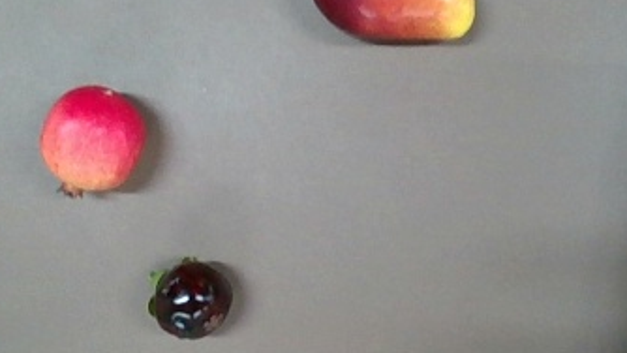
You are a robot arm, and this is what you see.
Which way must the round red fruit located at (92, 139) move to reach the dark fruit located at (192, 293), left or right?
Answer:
right
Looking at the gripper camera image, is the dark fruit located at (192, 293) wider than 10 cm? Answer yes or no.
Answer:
No
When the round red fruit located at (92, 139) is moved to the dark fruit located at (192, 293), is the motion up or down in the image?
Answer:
down
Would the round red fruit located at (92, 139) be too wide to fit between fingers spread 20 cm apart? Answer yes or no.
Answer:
No
